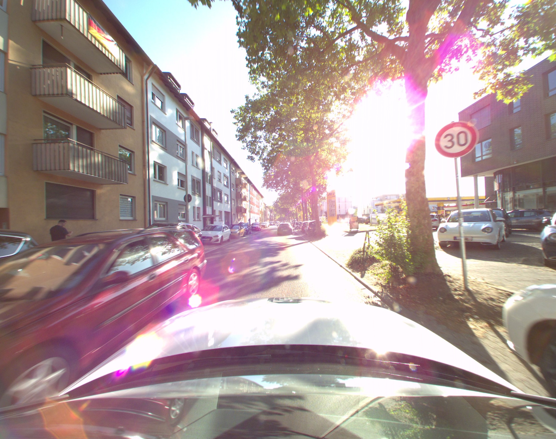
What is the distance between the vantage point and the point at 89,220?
9.90 meters

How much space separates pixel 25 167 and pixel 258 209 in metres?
68.2

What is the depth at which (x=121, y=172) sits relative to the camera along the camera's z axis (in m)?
10.2

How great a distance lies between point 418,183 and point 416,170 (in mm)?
355

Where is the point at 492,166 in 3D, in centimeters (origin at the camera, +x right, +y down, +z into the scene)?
(2036, -497, 2015)

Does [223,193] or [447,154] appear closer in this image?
[447,154]

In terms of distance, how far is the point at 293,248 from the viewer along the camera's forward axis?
11.3m

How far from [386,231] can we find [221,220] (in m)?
28.2

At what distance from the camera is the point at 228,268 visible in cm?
702

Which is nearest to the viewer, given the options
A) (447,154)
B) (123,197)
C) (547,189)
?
(447,154)

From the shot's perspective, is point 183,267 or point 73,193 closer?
point 183,267

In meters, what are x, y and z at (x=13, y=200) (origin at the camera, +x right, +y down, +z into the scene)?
(-9.22, -0.59, 7.14)

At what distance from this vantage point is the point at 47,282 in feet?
7.49

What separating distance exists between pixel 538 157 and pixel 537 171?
1456mm

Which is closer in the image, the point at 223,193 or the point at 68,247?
the point at 68,247

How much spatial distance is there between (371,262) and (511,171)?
75.8 ft

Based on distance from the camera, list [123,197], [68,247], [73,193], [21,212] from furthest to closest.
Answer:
[123,197] > [73,193] > [21,212] > [68,247]

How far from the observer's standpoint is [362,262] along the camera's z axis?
6.56 meters

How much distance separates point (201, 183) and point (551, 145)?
3045 centimetres

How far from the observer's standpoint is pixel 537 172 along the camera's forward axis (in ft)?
56.7

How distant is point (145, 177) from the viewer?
13.8 metres

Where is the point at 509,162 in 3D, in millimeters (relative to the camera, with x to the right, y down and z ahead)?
(20359, -4963, 18615)

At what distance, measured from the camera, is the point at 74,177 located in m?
8.95
